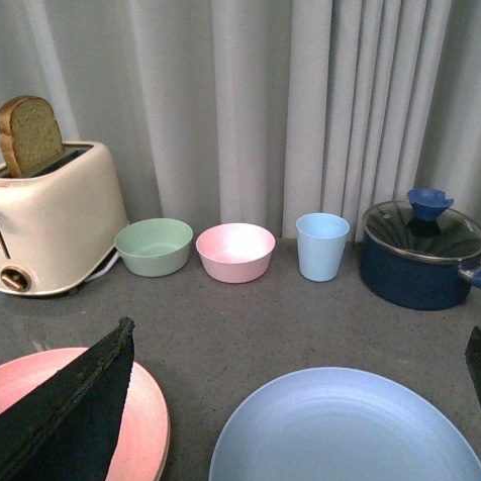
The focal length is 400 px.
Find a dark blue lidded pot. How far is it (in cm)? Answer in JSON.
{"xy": [424, 253], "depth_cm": 50.1}
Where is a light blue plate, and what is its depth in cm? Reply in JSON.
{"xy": [346, 430], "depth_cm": 37.6}
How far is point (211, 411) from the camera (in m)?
0.400
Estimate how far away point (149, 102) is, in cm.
59.4
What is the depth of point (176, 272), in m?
0.608
